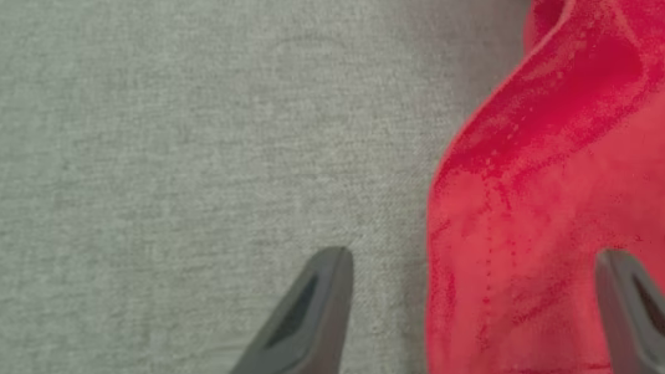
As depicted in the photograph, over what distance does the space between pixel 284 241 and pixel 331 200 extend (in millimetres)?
16

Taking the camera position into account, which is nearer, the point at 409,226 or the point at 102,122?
the point at 409,226

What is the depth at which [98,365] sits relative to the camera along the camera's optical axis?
128mm

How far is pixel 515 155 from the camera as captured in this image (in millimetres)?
138

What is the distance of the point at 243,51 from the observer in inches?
7.46

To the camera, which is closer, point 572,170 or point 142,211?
point 572,170

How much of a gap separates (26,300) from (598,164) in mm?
127

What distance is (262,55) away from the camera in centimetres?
18.8

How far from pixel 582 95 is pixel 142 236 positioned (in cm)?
10.9

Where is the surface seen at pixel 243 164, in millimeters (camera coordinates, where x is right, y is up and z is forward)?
(-21, 5, 160)

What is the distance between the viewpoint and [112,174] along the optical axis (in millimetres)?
160

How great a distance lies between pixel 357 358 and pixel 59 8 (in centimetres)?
15.1

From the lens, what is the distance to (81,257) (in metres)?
0.145

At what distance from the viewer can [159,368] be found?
0.127m

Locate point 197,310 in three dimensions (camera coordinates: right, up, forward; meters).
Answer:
(-0.028, -0.027, 0.135)

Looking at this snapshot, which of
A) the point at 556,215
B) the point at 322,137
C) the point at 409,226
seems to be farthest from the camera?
the point at 322,137

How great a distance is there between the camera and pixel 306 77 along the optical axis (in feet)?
0.591

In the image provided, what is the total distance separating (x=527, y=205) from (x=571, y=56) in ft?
0.126

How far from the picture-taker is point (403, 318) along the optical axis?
129 mm

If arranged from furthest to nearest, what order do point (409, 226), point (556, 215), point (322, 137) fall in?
point (322, 137) > point (409, 226) > point (556, 215)

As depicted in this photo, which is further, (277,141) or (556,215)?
(277,141)

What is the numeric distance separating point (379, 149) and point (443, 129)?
1.9 cm

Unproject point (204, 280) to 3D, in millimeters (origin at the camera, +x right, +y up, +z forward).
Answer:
(-27, -21, 139)
